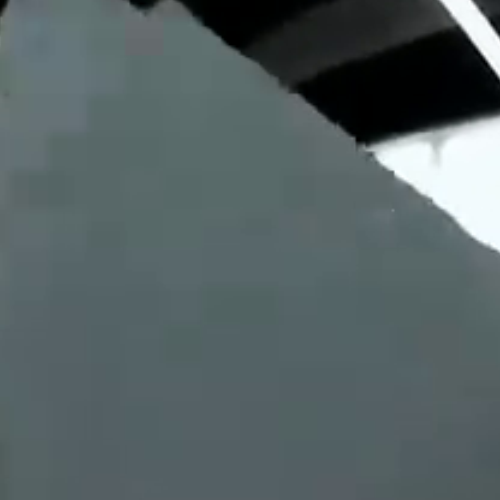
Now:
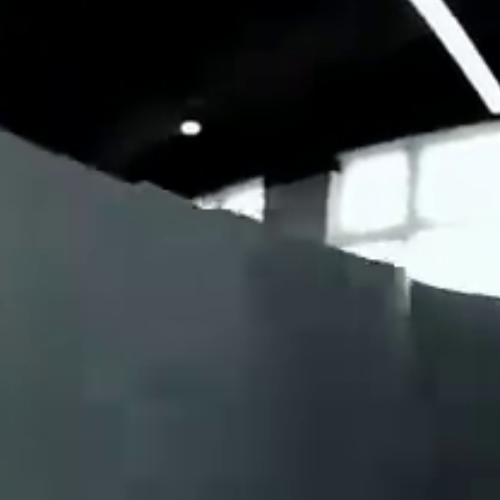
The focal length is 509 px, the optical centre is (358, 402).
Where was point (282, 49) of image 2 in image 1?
[305, 41]
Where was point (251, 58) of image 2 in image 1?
[274, 51]
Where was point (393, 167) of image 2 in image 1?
[417, 159]
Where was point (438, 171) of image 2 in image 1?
[464, 163]
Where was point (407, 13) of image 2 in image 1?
[430, 3]
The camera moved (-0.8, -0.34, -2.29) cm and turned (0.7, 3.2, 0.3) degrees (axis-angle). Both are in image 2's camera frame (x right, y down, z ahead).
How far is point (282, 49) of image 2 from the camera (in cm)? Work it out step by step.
Match in image 1: (305, 41)
Lens distortion: too large to triangulate
Estimated depth ≈ 231.5 cm
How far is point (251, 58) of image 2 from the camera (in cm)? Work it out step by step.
Match in image 1: (274, 51)
Lens distortion: too large to triangulate
Estimated depth ≈ 238.7 cm
